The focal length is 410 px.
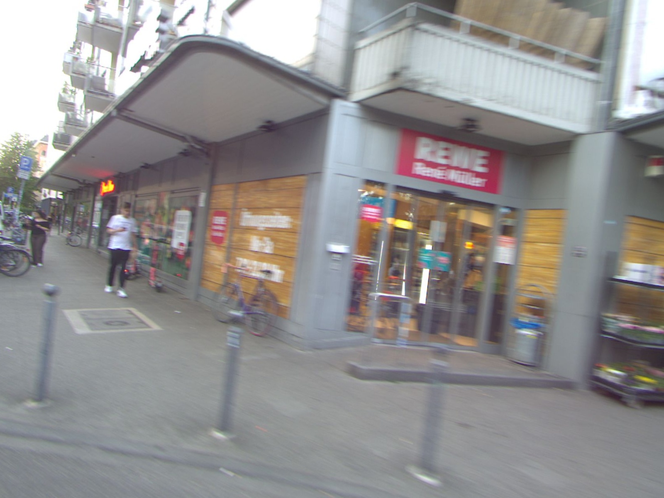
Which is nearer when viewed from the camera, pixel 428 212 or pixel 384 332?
pixel 384 332

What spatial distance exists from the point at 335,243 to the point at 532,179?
3.36m

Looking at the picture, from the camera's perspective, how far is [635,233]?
19.0ft

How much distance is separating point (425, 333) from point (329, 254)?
281cm

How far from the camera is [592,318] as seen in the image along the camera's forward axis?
5.53 m

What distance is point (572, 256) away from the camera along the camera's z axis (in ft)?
19.0

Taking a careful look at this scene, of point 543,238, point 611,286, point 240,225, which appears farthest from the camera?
point 240,225

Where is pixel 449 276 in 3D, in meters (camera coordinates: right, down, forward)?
(2.26, 0.52, 7.85)

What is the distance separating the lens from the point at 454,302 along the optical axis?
7.94m

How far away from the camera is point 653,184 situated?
19.1 ft

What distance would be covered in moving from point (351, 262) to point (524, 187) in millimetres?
3090

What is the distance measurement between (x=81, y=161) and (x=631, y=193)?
55.3 feet

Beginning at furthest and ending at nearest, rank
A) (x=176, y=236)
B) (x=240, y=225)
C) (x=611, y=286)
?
(x=176, y=236), (x=240, y=225), (x=611, y=286)

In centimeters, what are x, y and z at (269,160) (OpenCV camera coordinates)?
(-106, -145, 708)

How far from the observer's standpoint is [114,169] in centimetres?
1592

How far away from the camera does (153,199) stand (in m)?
12.6

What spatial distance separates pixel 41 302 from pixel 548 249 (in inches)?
331

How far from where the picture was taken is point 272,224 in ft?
22.4

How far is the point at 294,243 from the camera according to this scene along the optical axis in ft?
20.6

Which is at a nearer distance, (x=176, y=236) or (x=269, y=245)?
(x=269, y=245)

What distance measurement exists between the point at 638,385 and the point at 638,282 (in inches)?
48.9

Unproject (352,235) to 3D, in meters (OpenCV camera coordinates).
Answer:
(0.29, -0.19, 5.88)

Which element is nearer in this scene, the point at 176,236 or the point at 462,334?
the point at 462,334
